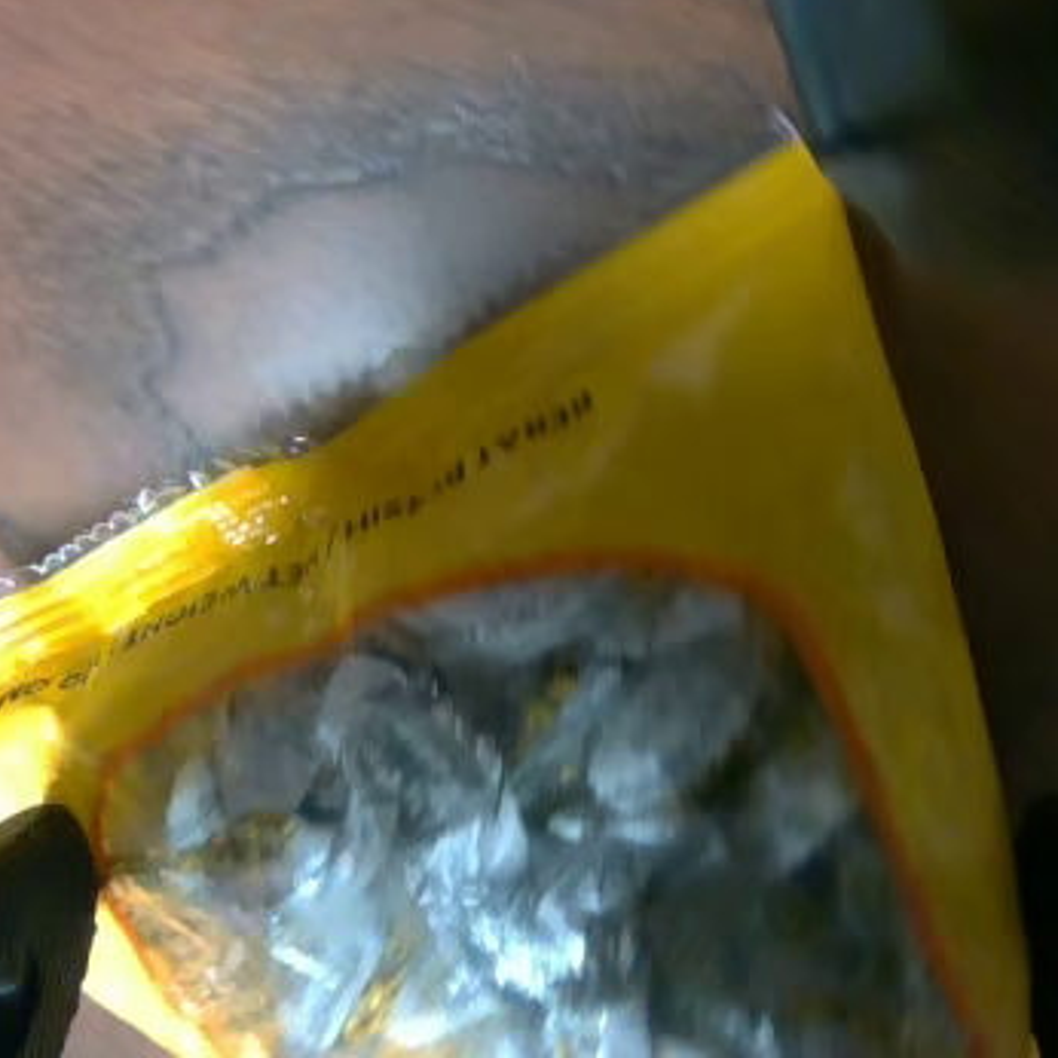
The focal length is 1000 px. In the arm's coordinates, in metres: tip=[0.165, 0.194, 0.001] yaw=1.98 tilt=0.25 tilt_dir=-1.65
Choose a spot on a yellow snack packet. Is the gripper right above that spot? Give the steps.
Yellow snack packet: at (487, 707)
Where the gripper would land: (542, 867)
Error right in the picture ≈ -0.004 m
Error up in the picture ≈ 0.019 m
Picture right, in the arm's axes = (cos(yaw), sin(yaw)) = (cos(1.98), sin(1.98)) = (-0.398, 0.917)
Picture up, in the arm's axes = (-sin(yaw), cos(yaw)) = (-0.917, -0.398)
Move = error right · picture right + error up · picture up = -0.004 · (-0.398, 0.917) + 0.019 · (-0.917, -0.398) = (-0.016, -0.011) m
Target = tip + move = (0.165, 0.194) + (-0.016, -0.011) = (0.149, 0.183) m
Length of the move = √((-0.016)² + (-0.011)²) = 0.019 m
Lined up (within 0.02 m)? 0.019 < 0.02, so yes
